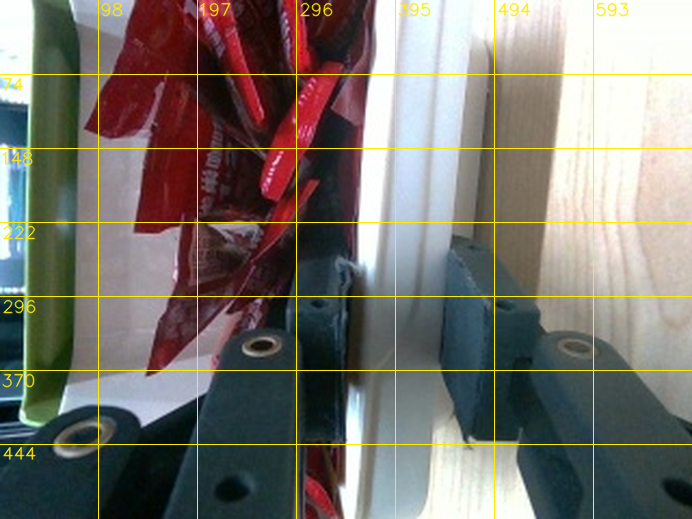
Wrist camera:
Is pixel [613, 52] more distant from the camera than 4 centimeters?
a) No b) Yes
b

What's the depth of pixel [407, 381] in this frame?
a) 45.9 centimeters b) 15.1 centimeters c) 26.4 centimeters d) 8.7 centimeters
d

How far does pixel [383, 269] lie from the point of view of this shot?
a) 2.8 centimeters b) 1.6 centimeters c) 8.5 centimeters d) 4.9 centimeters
c

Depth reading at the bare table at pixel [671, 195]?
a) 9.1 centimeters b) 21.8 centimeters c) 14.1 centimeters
a

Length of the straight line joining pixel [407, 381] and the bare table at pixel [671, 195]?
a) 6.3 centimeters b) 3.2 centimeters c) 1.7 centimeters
a

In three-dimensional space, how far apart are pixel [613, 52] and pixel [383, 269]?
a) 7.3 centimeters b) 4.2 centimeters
a

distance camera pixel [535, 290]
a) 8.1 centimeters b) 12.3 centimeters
b

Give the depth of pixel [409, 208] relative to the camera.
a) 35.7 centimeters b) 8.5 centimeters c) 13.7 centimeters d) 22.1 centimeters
b

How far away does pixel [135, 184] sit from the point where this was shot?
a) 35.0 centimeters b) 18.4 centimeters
b

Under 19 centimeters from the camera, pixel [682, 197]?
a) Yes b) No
a

